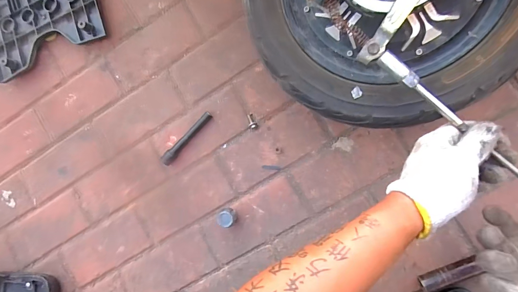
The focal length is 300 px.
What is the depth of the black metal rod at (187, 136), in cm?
57.8
